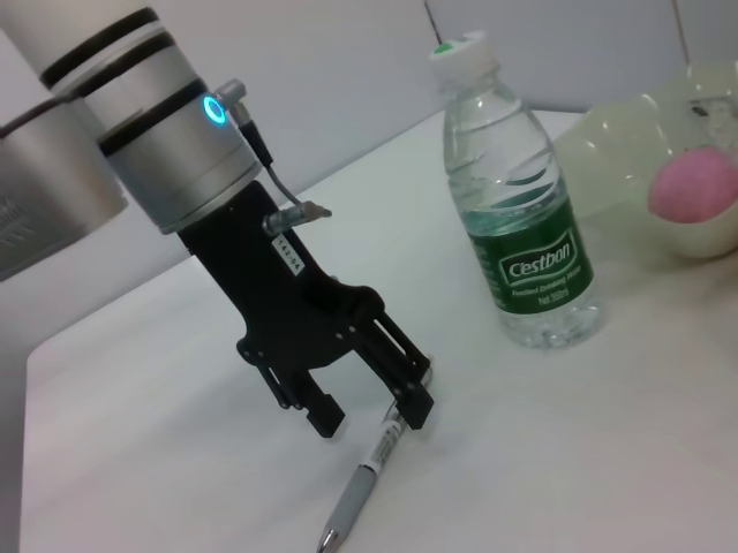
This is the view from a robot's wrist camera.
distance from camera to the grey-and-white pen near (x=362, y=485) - 14.1 inches
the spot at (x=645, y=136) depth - 20.6 inches
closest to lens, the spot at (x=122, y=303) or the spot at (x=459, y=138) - the spot at (x=459, y=138)
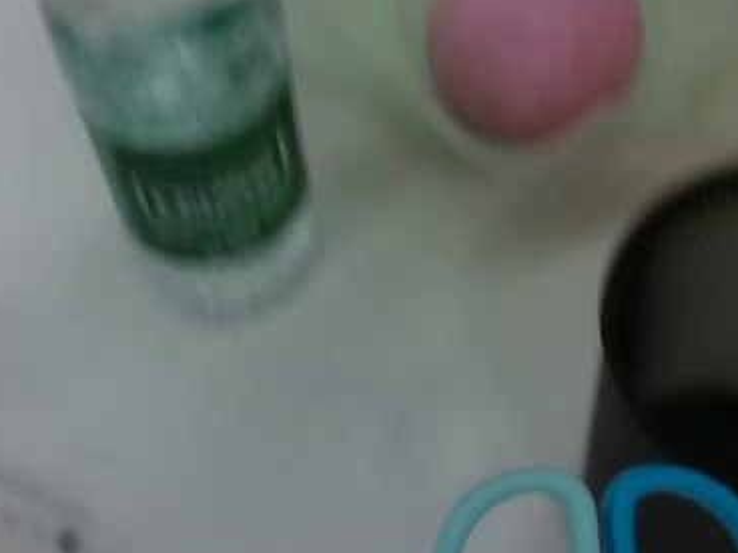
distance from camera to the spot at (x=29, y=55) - 17.2 inches
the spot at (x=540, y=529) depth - 12.8 inches
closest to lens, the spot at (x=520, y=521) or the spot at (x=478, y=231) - the spot at (x=520, y=521)
